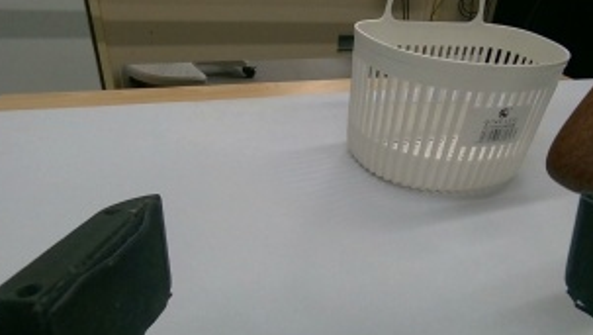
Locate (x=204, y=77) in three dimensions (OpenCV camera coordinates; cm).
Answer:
(-40.7, -40.1, 194.9)

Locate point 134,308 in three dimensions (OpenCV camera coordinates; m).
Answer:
(-0.029, 0.025, 0.077)

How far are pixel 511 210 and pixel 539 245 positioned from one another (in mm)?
39

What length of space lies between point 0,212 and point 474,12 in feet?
5.889

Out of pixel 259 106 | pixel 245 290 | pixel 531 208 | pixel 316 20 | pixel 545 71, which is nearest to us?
pixel 245 290

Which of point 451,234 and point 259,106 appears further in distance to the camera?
point 259,106

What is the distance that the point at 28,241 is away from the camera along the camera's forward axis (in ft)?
0.810

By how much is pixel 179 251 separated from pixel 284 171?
0.111 meters

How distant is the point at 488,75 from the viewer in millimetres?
259

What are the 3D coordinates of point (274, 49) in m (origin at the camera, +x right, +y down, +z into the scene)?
(-0.073, -0.415, 1.534)

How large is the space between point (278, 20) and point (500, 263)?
4.456 feet

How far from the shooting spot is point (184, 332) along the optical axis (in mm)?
200

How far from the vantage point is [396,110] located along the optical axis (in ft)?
0.953

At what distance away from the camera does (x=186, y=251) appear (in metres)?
0.247

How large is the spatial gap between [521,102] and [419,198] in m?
0.094

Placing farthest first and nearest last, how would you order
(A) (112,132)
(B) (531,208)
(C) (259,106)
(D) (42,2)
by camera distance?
(D) (42,2) > (C) (259,106) > (A) (112,132) > (B) (531,208)

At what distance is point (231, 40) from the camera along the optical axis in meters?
1.468

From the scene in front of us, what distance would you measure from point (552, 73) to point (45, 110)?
412 mm

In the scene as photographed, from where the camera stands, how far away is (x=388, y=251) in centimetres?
25.4

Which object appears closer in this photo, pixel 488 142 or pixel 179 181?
pixel 488 142

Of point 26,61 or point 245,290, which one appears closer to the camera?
point 245,290

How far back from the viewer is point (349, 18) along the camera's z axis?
154.8cm

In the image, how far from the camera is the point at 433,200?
0.997ft
